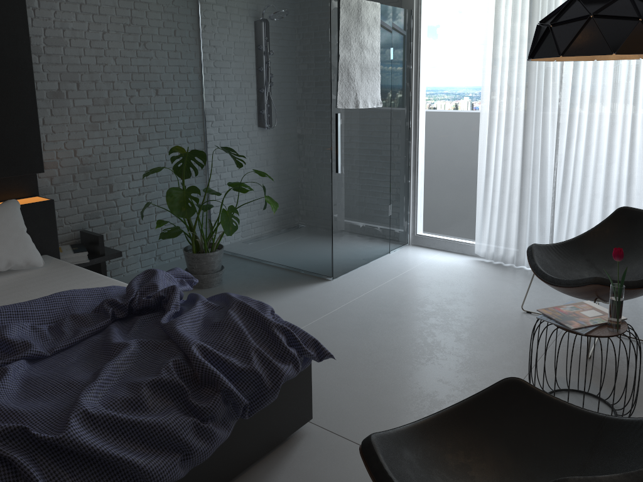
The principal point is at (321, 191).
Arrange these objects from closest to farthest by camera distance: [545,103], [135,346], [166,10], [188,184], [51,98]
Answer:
[135,346] → [51,98] → [545,103] → [166,10] → [188,184]

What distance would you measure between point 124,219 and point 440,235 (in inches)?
107

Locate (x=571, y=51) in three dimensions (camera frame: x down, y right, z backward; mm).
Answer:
(-525, 932, -2072)

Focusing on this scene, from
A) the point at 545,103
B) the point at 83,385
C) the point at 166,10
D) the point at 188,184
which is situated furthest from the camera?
the point at 188,184

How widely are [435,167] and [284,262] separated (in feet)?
5.25

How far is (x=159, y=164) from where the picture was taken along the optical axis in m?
4.57

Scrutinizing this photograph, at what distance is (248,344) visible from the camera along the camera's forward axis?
1.99m

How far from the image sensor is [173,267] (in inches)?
182

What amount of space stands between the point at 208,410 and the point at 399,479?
0.63m

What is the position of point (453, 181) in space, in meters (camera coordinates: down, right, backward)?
(-0.09, 1.16, -4.88)

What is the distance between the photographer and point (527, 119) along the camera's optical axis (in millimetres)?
4254

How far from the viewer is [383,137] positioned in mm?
4626

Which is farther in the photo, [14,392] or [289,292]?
[289,292]

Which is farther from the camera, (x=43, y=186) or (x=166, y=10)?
(x=166, y=10)

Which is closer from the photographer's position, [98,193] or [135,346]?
[135,346]

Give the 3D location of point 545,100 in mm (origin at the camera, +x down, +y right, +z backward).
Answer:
(-684, 1679, -4148)

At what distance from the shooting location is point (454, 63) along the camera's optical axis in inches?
185

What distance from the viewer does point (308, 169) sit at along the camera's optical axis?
4238 millimetres

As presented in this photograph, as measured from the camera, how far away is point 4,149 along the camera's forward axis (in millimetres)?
3432

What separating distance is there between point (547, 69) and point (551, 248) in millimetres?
1396

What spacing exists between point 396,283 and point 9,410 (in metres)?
2.93

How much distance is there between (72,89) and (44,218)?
96 centimetres

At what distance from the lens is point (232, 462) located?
206 cm
